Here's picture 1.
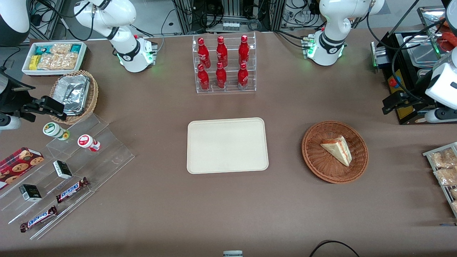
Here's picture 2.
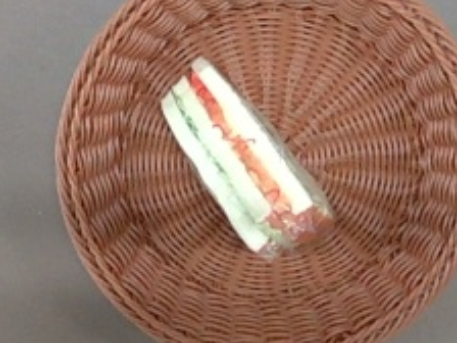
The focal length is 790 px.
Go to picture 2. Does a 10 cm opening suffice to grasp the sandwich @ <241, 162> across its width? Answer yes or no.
Yes

